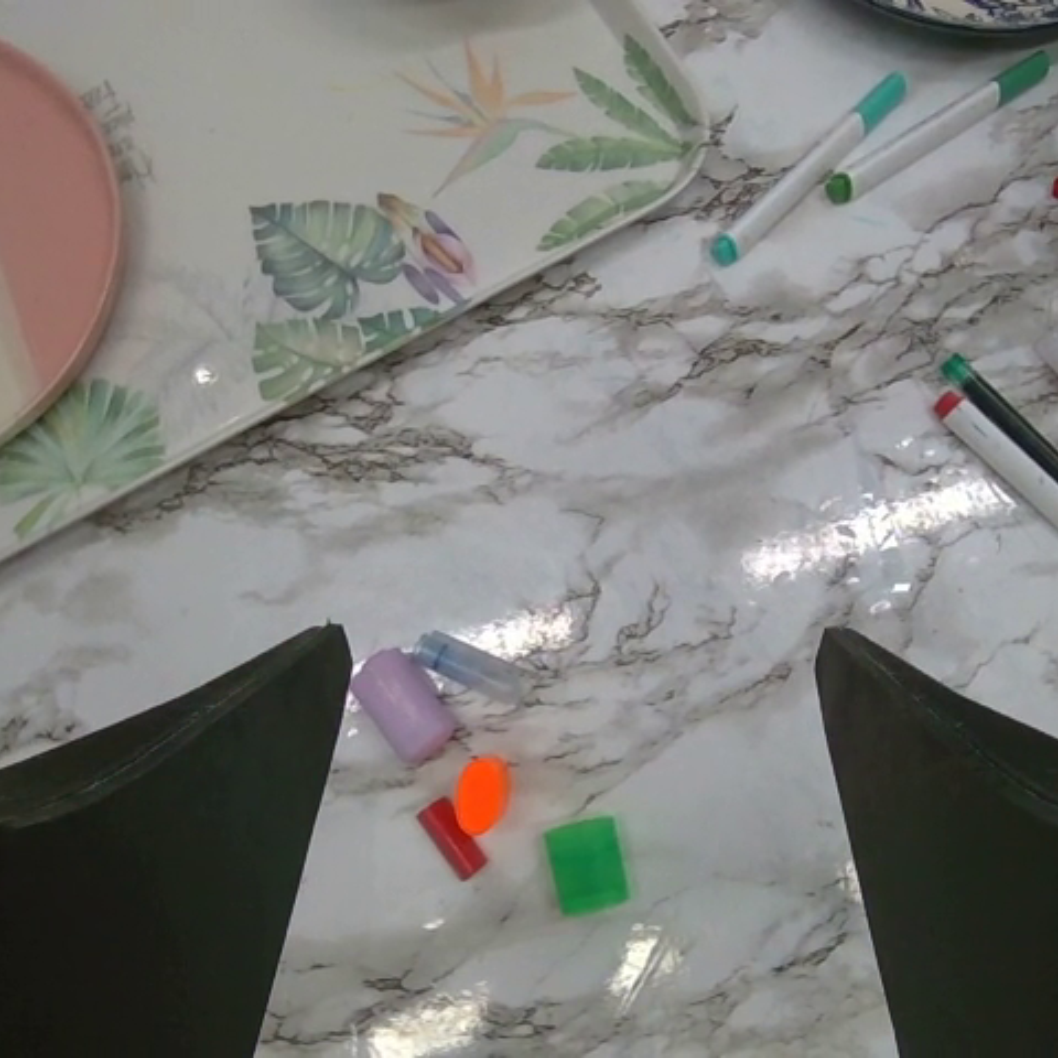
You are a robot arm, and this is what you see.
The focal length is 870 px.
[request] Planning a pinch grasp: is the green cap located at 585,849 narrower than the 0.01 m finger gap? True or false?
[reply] False.
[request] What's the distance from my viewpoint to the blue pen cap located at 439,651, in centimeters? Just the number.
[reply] 33
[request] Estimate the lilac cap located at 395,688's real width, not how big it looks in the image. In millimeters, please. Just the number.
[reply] 25
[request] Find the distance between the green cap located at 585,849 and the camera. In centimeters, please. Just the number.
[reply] 31
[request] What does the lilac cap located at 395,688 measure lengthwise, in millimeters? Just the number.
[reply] 43
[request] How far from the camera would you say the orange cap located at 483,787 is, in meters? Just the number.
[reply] 0.31
